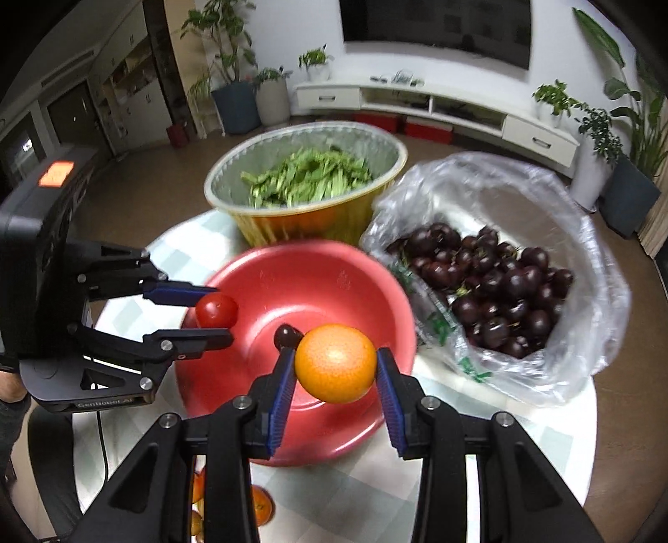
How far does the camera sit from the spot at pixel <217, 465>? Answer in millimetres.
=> Roughly 49 mm from the viewpoint.
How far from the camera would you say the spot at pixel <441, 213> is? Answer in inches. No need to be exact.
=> Approximately 10 in.
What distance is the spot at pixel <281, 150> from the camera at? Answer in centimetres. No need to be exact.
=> Somewhere near 36 cm.
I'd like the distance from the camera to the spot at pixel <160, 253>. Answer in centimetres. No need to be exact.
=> Roughly 35 cm from the viewpoint.
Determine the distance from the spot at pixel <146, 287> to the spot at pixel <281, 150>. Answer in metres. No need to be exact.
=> Roughly 0.31 m in a straight line.
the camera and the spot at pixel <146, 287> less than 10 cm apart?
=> no
